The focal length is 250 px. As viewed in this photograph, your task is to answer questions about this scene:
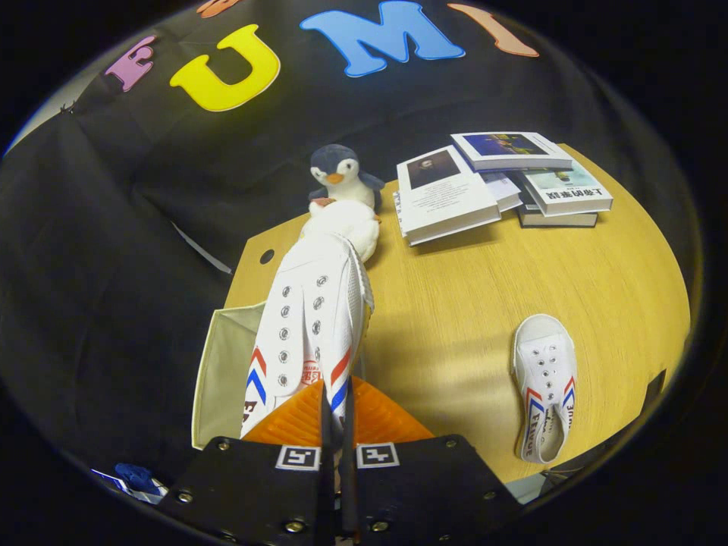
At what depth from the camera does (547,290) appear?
32.0 centimetres

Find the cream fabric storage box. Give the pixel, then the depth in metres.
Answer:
(224, 363), 0.320 metres

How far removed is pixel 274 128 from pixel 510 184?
0.637m

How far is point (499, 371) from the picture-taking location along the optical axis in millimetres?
290

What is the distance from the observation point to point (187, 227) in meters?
0.859

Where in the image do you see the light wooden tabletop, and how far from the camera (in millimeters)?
(465, 303), 378 millimeters

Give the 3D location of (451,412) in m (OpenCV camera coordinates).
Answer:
(0.129, 0.219, 0.281)

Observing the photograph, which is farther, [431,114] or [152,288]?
[152,288]

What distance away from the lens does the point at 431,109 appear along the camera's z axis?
1.743ft

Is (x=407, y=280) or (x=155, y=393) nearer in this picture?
(x=407, y=280)

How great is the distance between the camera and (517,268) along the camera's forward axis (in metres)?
0.368

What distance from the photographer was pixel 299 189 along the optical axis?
0.779m

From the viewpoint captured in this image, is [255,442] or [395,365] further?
[395,365]

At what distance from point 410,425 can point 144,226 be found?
43.17 inches

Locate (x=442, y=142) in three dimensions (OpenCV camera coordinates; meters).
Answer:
(0.246, -0.445, 0.625)

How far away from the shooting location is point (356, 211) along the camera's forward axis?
1.538 feet

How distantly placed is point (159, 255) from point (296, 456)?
1037 millimetres

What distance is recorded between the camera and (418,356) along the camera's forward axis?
0.359m

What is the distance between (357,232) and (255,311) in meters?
0.243
